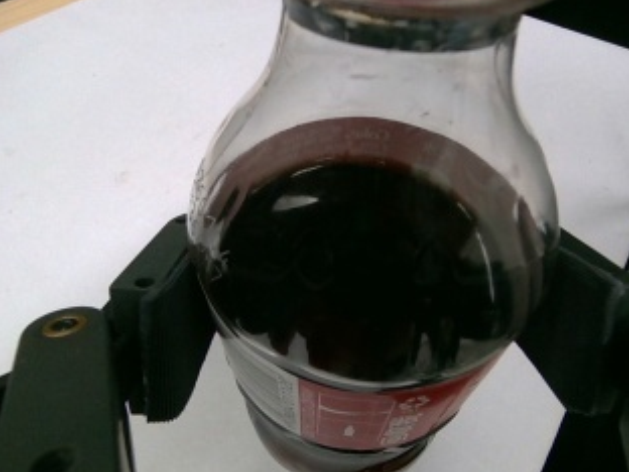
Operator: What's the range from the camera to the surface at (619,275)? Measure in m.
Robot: The camera is 0.076 m from the surface at (619,275).
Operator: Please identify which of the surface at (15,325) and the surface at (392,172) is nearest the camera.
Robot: The surface at (392,172) is closer to the camera.
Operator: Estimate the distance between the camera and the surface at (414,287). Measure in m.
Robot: Approximately 0.068 m.
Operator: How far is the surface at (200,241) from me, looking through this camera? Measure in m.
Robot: 0.080 m.
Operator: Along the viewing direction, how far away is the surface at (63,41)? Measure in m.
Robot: The surface at (63,41) sits about 0.367 m away.
